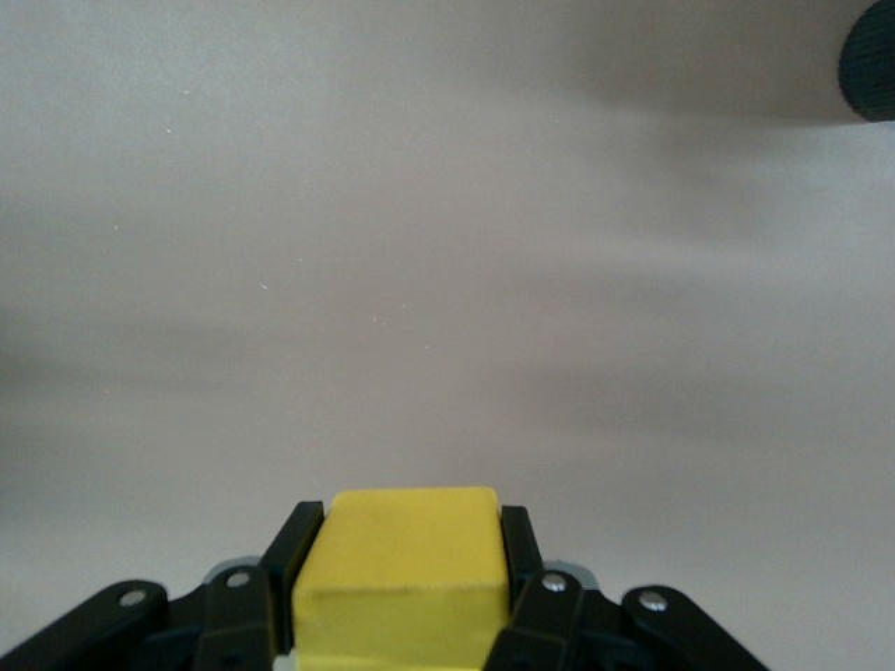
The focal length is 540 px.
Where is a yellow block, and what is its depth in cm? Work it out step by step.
Pixel: (402, 590)
Opposite edges: (298, 579), (506, 579)
Size in the image = 506 - 298 = 208 px
True size ≈ 4.7 cm
Depth = focal length * true size / size in the image = 540 * 4.7 / 208 = 12.2 cm
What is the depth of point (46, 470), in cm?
52.6
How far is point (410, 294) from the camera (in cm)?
48.1
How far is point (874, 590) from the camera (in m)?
0.604
